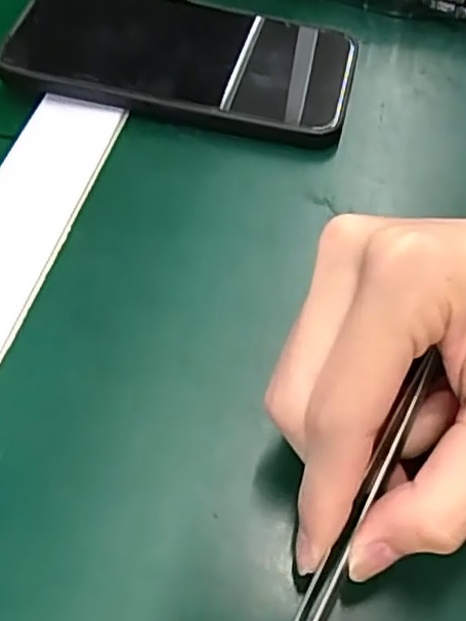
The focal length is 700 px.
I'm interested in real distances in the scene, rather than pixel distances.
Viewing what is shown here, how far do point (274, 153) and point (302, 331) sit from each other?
14.3 centimetres

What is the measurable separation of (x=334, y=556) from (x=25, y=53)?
10.29 inches

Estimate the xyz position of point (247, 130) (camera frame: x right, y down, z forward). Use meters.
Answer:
(0.007, -0.083, 0.323)

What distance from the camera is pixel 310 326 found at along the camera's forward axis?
204 mm

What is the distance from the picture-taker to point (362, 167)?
314 mm

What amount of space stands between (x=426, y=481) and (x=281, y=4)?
30.1 centimetres

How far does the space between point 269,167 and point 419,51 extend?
11.7 cm

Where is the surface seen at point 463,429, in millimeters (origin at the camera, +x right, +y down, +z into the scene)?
(65, 34, 191)

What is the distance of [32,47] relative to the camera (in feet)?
1.102

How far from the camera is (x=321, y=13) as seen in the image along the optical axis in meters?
0.388

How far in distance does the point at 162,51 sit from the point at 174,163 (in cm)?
6.4

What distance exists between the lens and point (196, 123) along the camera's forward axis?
32.6 cm

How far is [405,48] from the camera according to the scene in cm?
36.4

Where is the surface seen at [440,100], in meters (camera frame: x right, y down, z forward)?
(0.106, -0.107, 0.342)

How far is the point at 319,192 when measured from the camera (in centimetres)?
31.0

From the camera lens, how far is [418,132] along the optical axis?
331 millimetres

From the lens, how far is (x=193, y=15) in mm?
366
